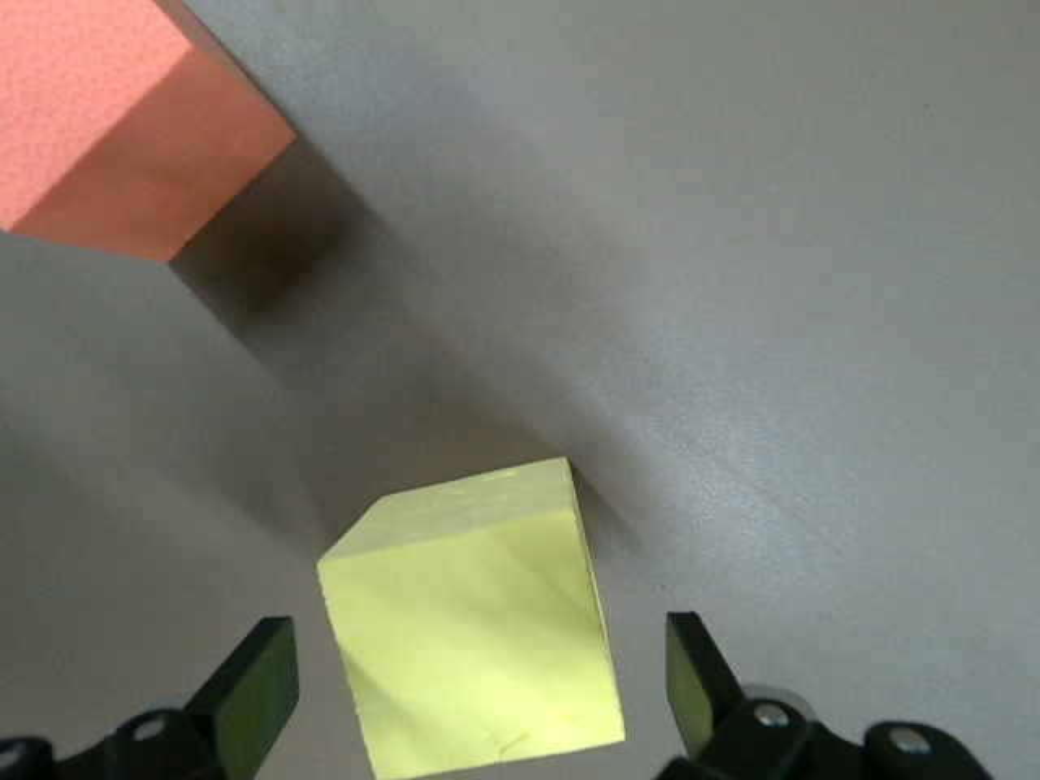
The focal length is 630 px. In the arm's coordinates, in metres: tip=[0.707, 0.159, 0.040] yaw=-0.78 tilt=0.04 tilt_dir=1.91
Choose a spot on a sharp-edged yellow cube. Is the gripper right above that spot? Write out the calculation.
Sharp-edged yellow cube: at (460, 585)
Going straight down, the gripper lands at: (482, 621)
Offset right in the picture ≈ -0.003 m
Offset up in the picture ≈ 0.016 m
Picture right, in the arm's axes = (cos(yaw), sin(yaw)) = (cos(-0.78), sin(-0.78)) = (0.711, -0.703)
Picture up, in the arm's axes = (-sin(yaw), cos(yaw)) = (0.703, 0.711)
Move = offset right × picture right + offset up × picture up = -0.003 × (0.711, -0.703) + 0.016 × (0.703, 0.711) = (0.009, 0.013) m
Goal = tip + move = (0.707, 0.159) + (0.009, 0.013) = (0.716, 0.172) m
Length of the move = √(0.009² + 0.013²) = 0.016 m
Lined up (within 0.02 m)? 0.016 < 0.02, so yes
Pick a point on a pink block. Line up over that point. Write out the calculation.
Pink block: at (135, 129)
Going straight down, the gripper lands at: (482, 621)
Offset right in the picture ≈ -0.076 m
Offset up in the picture ≈ 0.122 m
Picture right, in the arm's axes = (cos(yaw), sin(yaw)) = (cos(-0.78), sin(-0.78)) = (0.711, -0.703)
Picture up, in the arm's axes = (-sin(yaw), cos(yaw)) = (0.703, 0.711)
Move = offset right × picture right + offset up × picture up = -0.076 × (0.711, -0.703) + 0.122 × (0.703, 0.711) = (0.032, 0.140) m
Goal = tip + move = (0.707, 0.159) + (0.032, 0.140) = (0.739, 0.299) m
Length of the move = √(0.032² + 0.140²) = 0.144 m
Lined up already (within 0.02 m)? 0.144 ≥ 0.02, so no
